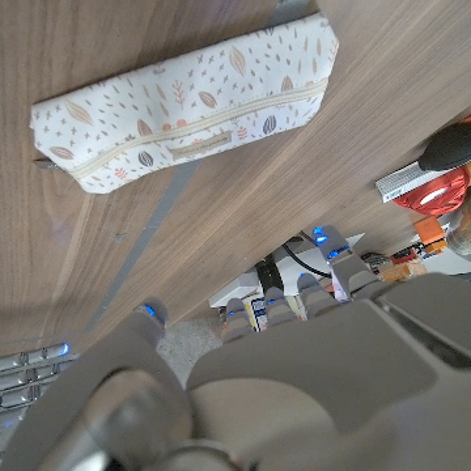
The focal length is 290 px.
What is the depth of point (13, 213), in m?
0.266
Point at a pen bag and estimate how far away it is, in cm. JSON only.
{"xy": [185, 111], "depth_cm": 19.9}
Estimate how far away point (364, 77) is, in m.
0.241
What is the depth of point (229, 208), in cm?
36.7
